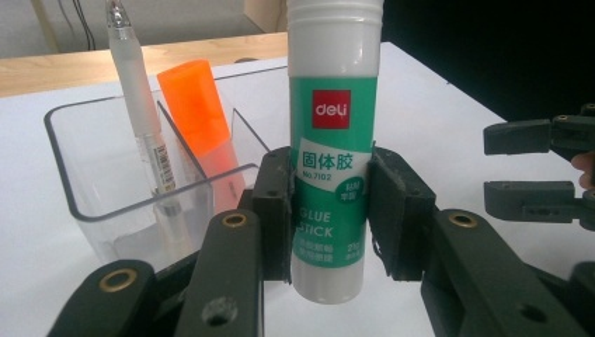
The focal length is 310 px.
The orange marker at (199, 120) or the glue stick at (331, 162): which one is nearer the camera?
the glue stick
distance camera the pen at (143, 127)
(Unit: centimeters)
approximately 13.3 cm
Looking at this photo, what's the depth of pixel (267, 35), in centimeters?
approximately 47.7 cm
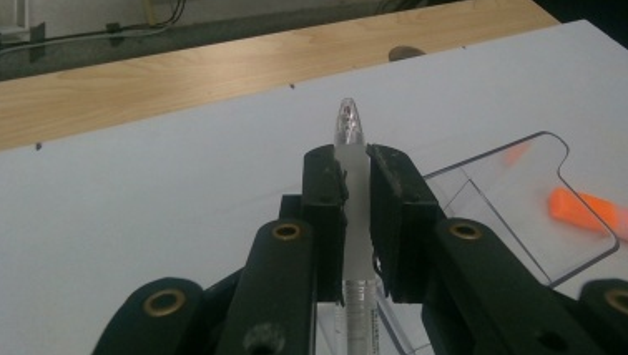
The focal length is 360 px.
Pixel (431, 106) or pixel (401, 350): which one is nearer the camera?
pixel (401, 350)
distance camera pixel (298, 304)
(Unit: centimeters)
approximately 5.6 cm
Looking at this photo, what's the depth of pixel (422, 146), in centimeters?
approximately 30.1 cm
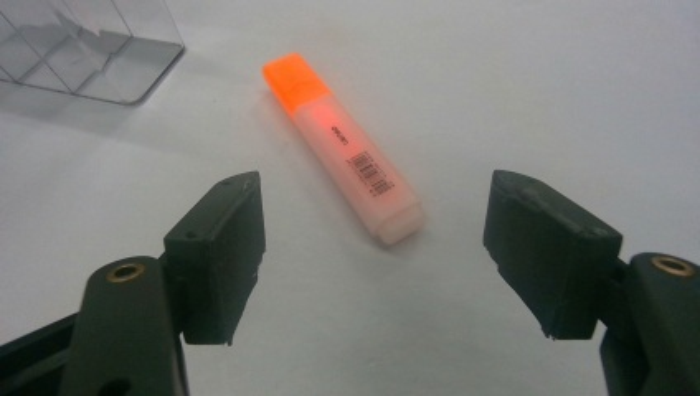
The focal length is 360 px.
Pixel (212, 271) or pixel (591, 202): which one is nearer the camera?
pixel (212, 271)
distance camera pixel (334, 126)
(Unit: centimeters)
approximately 16.7 cm
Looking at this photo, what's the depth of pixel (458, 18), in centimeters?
approximately 23.9 cm
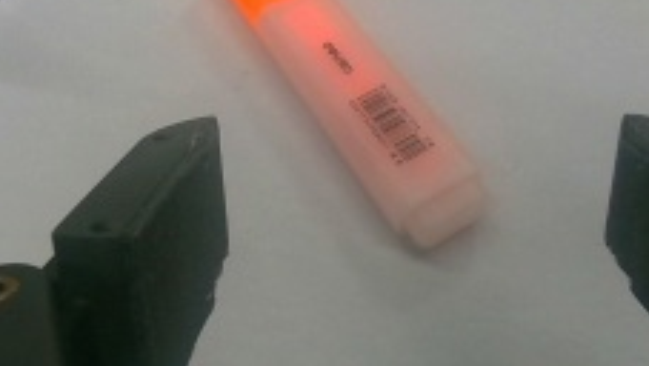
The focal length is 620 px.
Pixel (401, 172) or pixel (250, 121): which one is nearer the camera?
pixel (401, 172)
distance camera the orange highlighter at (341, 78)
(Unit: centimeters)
approximately 15.9 cm
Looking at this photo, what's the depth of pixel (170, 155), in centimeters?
approximately 8.9 cm
